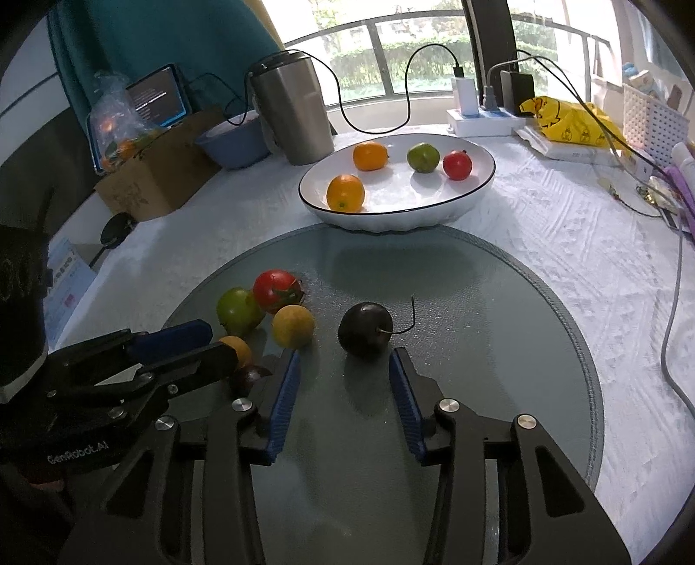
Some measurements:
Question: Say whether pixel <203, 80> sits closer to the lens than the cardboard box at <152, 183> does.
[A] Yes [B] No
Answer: B

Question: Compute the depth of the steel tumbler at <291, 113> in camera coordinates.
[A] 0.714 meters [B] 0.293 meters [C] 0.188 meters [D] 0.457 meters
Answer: B

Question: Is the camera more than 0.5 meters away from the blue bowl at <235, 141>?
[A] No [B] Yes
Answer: A

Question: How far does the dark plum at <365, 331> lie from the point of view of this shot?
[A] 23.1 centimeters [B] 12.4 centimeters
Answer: B

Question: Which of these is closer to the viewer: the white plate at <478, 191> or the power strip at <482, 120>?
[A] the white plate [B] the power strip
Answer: A

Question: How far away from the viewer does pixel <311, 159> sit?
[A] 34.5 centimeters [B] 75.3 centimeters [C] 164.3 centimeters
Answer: A

